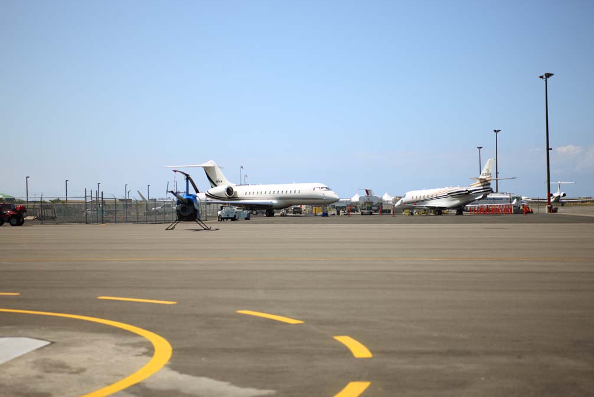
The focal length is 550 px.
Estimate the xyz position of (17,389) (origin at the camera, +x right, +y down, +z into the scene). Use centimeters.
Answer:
(-218, 149, 432)

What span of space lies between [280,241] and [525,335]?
52.8ft

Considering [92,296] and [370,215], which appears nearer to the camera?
[92,296]

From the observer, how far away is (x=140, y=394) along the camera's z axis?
419 cm

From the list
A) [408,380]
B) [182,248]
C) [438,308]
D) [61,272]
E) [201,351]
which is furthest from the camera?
[182,248]

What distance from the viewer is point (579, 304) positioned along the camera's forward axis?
774 centimetres

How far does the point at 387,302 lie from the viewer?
8052 millimetres

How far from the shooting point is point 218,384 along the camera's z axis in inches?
172

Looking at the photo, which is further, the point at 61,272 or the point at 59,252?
the point at 59,252

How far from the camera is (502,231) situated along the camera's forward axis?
27.9 m

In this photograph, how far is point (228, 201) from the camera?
225 feet

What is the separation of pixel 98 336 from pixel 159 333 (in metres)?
0.65

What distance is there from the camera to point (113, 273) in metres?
11.9

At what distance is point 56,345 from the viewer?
572 centimetres

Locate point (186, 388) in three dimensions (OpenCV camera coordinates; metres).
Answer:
(-0.86, 1.48, 4.31)

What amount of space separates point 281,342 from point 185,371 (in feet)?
4.16

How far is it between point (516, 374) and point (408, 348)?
3.71 ft

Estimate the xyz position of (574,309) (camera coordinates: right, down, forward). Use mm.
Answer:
(3698, 1478, 7358)

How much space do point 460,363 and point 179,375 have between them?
246cm

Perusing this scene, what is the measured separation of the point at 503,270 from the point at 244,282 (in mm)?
5586

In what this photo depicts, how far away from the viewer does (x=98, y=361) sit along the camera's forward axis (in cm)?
510

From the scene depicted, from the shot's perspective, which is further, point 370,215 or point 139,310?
point 370,215

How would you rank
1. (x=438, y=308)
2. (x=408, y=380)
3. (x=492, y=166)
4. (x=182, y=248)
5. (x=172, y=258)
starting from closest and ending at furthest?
1. (x=408, y=380)
2. (x=438, y=308)
3. (x=172, y=258)
4. (x=182, y=248)
5. (x=492, y=166)
